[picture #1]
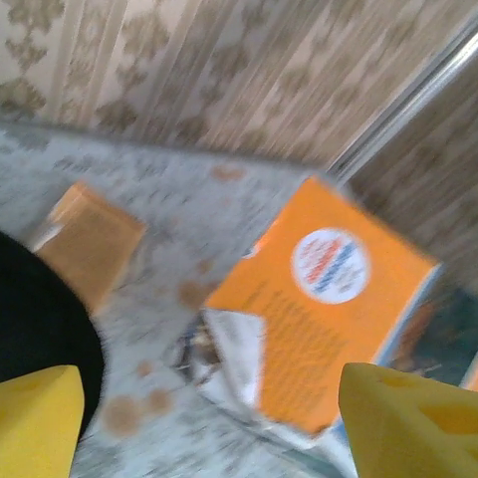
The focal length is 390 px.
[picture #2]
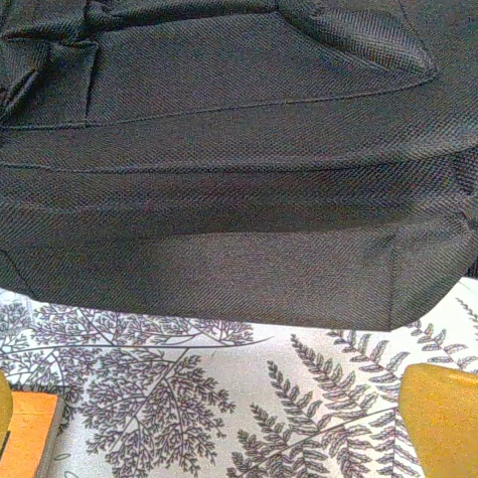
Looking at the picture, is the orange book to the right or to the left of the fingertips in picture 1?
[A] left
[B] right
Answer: B
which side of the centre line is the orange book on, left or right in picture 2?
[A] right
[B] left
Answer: B
